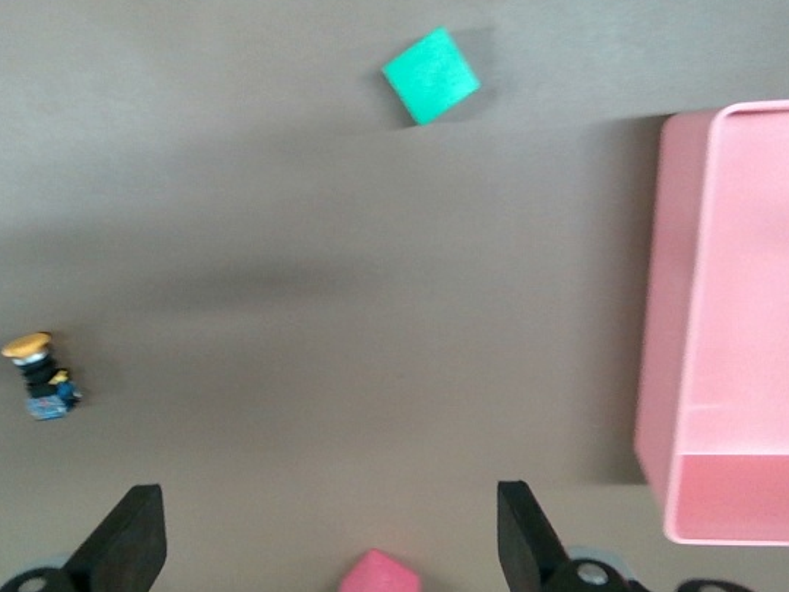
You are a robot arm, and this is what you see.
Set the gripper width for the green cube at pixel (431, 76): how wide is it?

About 0.050 m

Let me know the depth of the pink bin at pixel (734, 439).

About 0.501 m

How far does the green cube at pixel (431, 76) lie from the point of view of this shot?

About 0.386 m

